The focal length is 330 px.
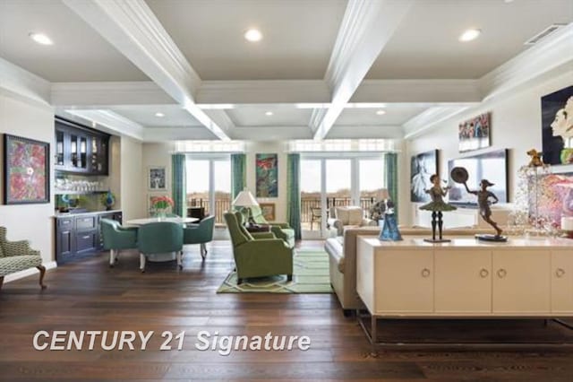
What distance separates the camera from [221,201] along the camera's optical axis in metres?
8.70

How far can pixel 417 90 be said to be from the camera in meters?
4.83

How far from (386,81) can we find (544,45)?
6.02ft

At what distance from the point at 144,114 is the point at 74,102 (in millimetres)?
1819

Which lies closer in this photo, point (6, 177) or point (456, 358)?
point (456, 358)

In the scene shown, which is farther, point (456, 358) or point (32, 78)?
point (32, 78)

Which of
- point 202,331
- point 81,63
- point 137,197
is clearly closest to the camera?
point 202,331

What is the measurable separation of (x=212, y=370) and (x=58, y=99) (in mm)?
4710

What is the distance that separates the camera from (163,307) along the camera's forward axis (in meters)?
3.52

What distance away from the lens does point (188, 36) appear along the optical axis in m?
3.39

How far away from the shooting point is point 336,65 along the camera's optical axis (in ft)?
13.0

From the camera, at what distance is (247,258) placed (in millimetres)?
4312

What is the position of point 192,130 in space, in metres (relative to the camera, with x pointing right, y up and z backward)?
(-2.33, 1.50, -8.11)

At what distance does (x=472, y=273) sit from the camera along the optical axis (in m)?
2.55

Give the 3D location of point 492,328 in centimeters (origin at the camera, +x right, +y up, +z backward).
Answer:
(186, -124, -293)

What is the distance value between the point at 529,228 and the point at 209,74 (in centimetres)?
418

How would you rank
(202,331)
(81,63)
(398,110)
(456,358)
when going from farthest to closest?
(398,110) > (81,63) > (202,331) > (456,358)

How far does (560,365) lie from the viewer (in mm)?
2340

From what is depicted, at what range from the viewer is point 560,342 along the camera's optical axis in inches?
105

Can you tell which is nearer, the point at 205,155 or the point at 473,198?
the point at 473,198

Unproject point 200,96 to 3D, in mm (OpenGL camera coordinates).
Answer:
(-1269, 1388, -4789)

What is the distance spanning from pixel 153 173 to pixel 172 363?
23.0 ft

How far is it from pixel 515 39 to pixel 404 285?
9.69ft
